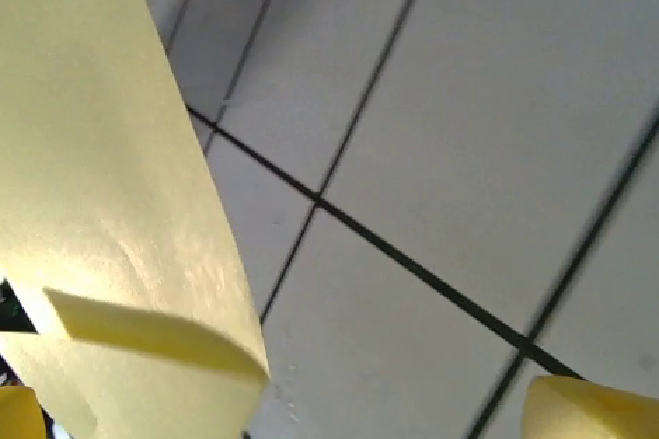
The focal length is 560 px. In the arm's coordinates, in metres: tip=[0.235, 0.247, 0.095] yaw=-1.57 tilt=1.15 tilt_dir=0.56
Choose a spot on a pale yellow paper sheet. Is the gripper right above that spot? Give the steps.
Pale yellow paper sheet: at (68, 154)
Going straight down, the gripper lands at: (278, 411)
Error right in the picture ≈ -0.002 m
Error up in the picture ≈ 0.036 m
Picture right, in the arm's axes = (cos(yaw), sin(yaw)) = (cos(-1.57), sin(-1.57)) = (0.001, -1.000)
Picture up, in the arm's axes = (-sin(yaw), cos(yaw)) = (1.000, 0.001)
Move = error right × picture right + error up × picture up = -0.002 × (0.001, -1.000) + 0.036 × (1.000, 0.001) = (0.036, 0.002) m
New position = tip + move = (0.235, 0.247) + (0.036, 0.002) = (0.271, 0.249) m
Distance to move = √(0.036² + 0.002²) = 0.036 m
Lined up (within 0.02 m)? 0.036 ≥ 0.02, so no
